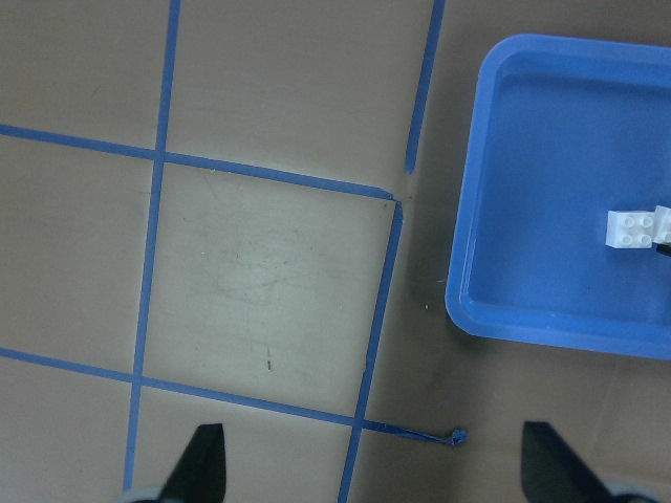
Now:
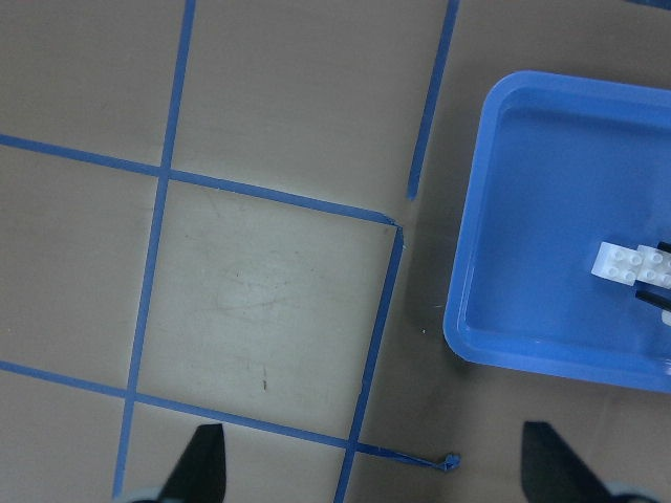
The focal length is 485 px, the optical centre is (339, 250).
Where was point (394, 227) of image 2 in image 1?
[393, 202]
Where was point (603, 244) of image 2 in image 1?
[610, 214]
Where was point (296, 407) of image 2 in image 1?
[301, 386]
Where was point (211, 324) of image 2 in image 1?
[213, 306]
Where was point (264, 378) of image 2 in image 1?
[268, 359]
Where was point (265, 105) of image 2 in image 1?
[257, 82]
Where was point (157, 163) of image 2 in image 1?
[152, 147]
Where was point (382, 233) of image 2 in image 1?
[381, 208]
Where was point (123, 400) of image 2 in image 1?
[130, 385]
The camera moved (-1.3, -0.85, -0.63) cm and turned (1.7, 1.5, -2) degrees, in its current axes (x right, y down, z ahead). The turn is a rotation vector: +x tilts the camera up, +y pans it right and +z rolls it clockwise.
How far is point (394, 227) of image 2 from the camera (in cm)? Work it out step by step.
In image 1: (393, 202)
Lens distortion: small
Corrected for the turn = (393, 202) rotated by (-1.7, -1.5, 2) degrees = (381, 218)
Shift in x = 381 - 394 = -13 px
Pixels from centre = 381 - 339 = 42 px
Depth = (focal length * move right - pixels from centre * move ahead) / shift = (485 * (-1.3) - 42 * (-0.63)) / (-13) = (-630.5 - (-26.46)) / (-13) = -604.04 / (-13) = 46.5 cm
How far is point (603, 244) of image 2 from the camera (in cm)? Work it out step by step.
In image 1: (610, 214)
Lens distortion: small
Corrected for the turn = (610, 214) rotated by (-1.7, -1.5, 2) degrees = (594, 238)
Shift in x = 594 - 603 = -9 px, too small to triangulate
Depth ~ 45.3 cm
